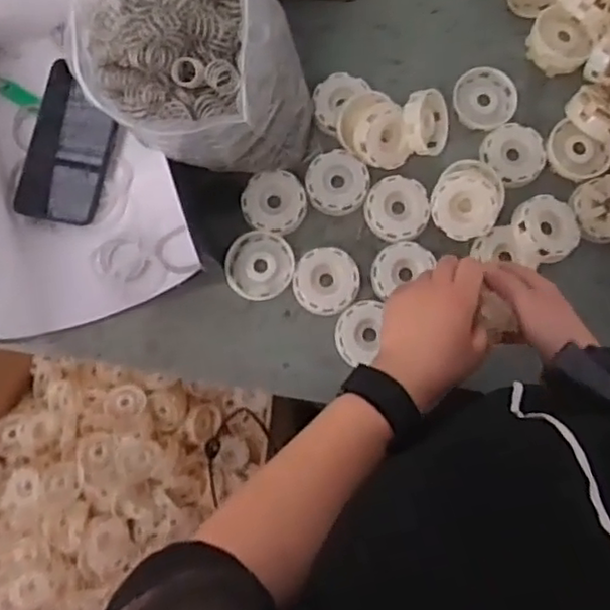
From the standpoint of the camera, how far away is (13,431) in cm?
122.5

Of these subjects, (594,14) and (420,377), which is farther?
(594,14)

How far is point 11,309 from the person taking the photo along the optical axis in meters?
0.667

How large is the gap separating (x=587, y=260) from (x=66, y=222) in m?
0.555

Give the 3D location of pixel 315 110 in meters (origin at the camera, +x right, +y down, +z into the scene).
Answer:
(0.012, -0.210, 0.670)

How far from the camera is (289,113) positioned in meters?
0.616

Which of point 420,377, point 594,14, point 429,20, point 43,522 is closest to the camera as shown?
point 420,377

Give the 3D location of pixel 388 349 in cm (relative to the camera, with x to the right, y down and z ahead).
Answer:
(6.6, 3.1, 50.5)

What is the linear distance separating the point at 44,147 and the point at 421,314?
427mm

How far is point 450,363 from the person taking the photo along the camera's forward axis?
19.27 inches

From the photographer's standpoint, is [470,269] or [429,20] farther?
[429,20]

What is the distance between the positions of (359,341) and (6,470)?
851 millimetres

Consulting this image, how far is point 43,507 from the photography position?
1.193 m

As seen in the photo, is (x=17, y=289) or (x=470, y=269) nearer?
(x=470, y=269)

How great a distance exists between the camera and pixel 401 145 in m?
0.656

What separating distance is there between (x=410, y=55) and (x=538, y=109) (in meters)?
0.153

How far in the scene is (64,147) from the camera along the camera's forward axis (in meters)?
0.670

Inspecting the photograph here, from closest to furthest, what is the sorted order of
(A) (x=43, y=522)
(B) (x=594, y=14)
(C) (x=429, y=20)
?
(B) (x=594, y=14) < (C) (x=429, y=20) < (A) (x=43, y=522)

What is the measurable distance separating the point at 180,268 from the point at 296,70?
235mm

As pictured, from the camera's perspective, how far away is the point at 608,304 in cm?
69.3

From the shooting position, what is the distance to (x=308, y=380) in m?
0.675

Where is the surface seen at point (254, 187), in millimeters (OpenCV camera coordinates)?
(-51, -125, 670)

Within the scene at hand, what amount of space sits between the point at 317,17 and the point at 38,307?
423 millimetres
